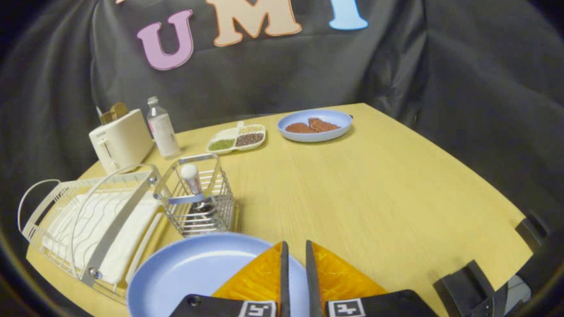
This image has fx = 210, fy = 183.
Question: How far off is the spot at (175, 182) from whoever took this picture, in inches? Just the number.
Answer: 17

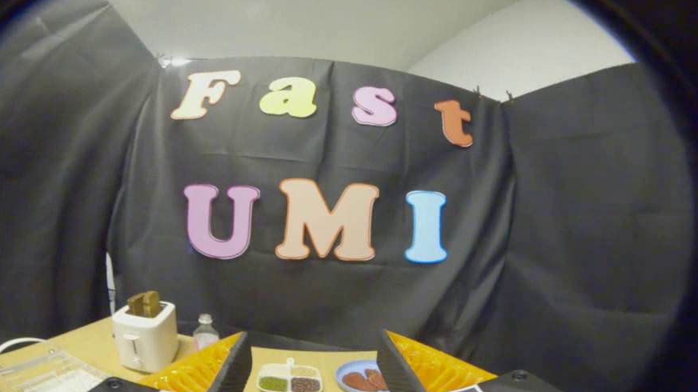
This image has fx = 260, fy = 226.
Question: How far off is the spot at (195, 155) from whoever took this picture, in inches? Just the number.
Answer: 38

